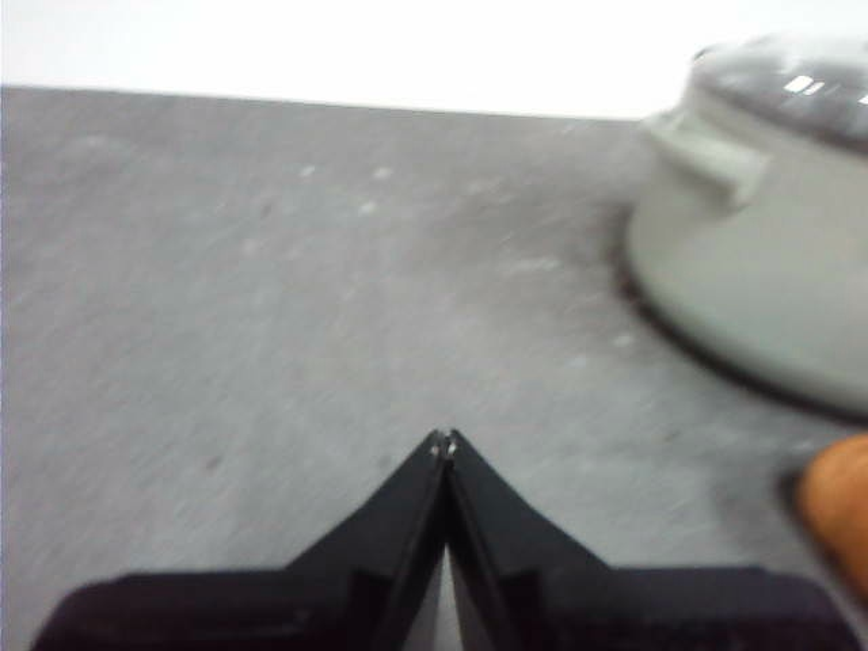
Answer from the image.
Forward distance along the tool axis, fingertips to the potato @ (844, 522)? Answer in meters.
Around 0.087 meters.
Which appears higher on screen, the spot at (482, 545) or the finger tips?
The finger tips.
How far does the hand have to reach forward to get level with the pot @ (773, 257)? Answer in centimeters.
Around 17.3 centimeters.
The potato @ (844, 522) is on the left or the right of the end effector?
Right.
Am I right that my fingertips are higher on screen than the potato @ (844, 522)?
Yes.
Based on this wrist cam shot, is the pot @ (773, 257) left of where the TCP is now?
No.
